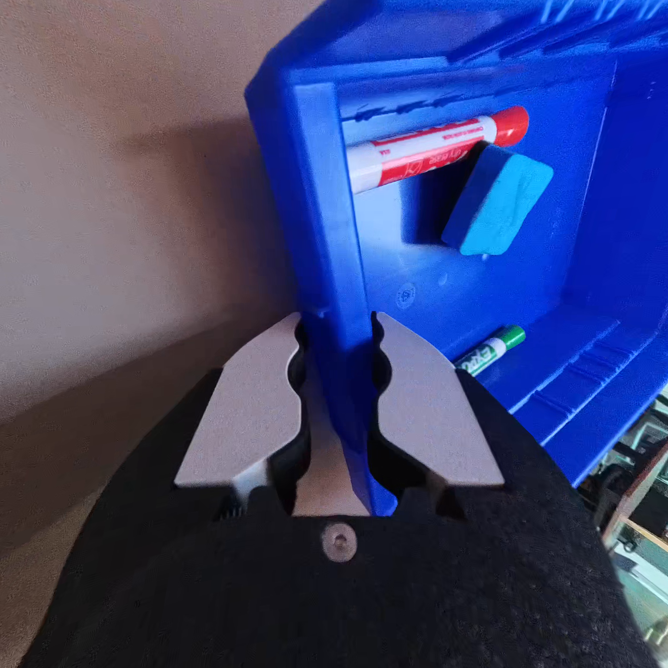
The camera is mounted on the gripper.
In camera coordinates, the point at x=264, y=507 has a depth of 2.3 inches.
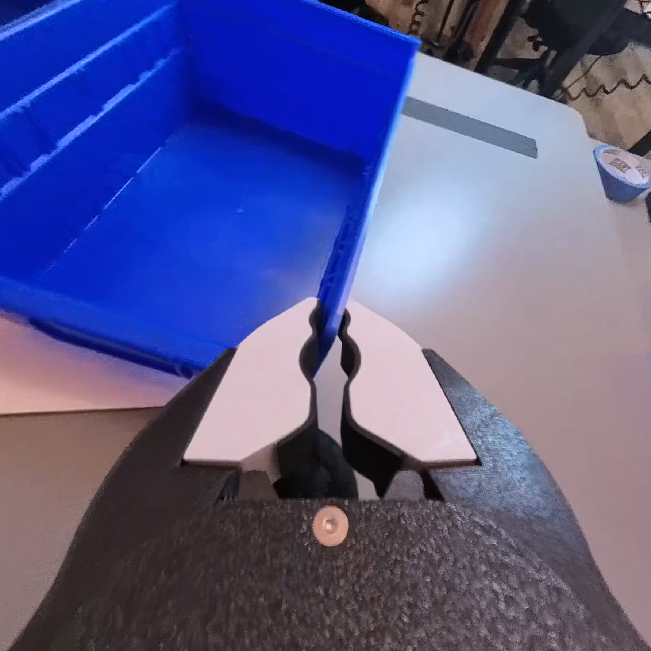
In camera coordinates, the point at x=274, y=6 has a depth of 9.0 inches.
